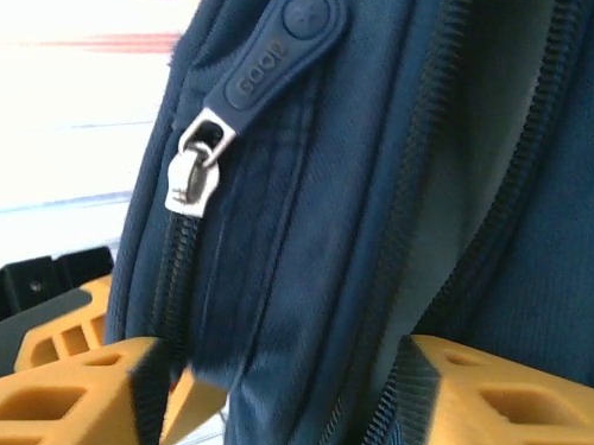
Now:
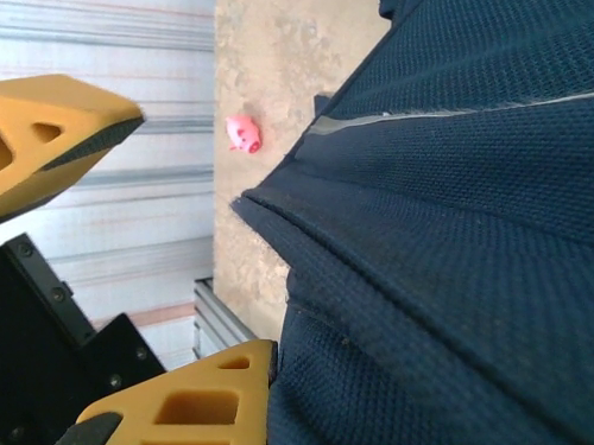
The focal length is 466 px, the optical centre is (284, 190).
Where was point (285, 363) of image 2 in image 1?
on the gripper
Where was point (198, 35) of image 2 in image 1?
hidden
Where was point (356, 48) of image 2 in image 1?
hidden
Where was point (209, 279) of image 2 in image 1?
hidden
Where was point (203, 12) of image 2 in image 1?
hidden
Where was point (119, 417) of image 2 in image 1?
on the gripper
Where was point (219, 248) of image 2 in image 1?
hidden
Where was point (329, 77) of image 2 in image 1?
hidden
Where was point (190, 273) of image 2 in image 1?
hidden
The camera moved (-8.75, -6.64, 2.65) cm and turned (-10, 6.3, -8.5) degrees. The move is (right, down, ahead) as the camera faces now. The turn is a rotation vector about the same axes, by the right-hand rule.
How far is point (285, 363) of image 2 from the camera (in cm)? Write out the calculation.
In image 1: it moves with the camera, so can't triangulate
Depth ≈ 7.5 cm
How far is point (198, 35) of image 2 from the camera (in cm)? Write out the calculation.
In image 1: hidden, so can't triangulate
Depth ≈ 65.4 cm
